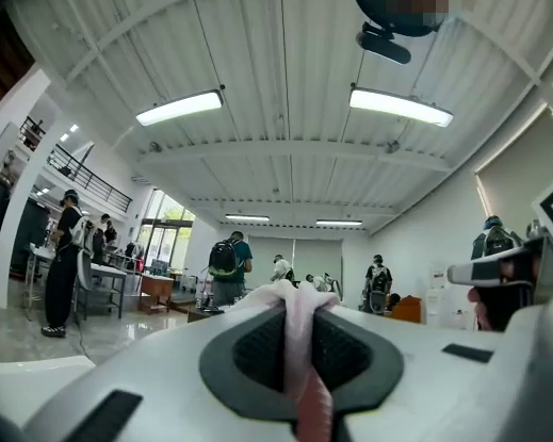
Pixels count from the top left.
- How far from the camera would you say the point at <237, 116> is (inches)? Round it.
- 74 inches
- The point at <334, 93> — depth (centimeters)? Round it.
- 142 centimeters
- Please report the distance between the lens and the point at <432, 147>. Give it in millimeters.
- 1668 millimeters
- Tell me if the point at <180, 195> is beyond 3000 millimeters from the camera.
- Yep
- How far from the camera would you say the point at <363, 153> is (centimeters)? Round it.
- 196 centimeters
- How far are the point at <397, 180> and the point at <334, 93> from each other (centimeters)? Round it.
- 221 centimeters
